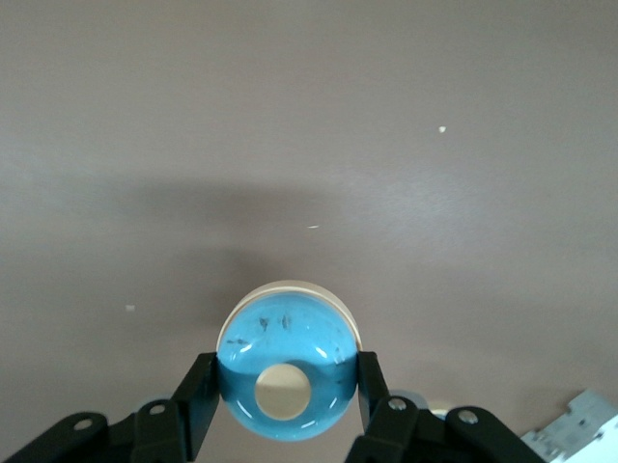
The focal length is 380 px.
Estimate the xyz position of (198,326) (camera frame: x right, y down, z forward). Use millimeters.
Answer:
(-93, 77, 309)

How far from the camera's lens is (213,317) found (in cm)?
30.8

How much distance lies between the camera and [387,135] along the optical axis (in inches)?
11.59

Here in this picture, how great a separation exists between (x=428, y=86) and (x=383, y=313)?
0.184 metres

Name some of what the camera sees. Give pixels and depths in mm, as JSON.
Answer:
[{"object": "white breaker", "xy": [579, 424], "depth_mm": 286}, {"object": "held bell", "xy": [285, 362], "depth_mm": 131}]

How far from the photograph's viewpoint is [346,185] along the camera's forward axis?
0.978 ft

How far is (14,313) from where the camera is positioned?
31.2 cm

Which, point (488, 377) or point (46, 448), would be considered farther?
point (488, 377)

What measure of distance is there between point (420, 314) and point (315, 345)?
19.1cm

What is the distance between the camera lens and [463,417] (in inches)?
4.09

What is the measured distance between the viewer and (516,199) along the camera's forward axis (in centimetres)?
29.4

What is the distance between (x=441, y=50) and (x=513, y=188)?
122mm

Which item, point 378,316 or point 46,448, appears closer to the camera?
point 46,448

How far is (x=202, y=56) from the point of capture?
296mm

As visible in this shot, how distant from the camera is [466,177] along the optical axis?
29.4 cm

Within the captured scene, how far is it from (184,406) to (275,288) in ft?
0.177

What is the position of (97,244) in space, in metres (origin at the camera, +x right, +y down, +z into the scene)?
(-0.177, 0.010, 0.307)
